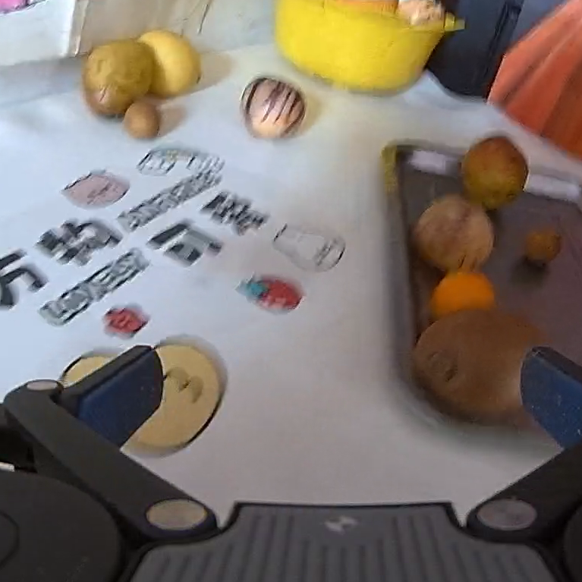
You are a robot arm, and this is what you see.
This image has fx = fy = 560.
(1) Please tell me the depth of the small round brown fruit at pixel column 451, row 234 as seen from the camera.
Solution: The depth is 32.6 centimeters.
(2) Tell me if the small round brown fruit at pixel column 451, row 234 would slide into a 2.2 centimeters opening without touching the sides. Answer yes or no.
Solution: no
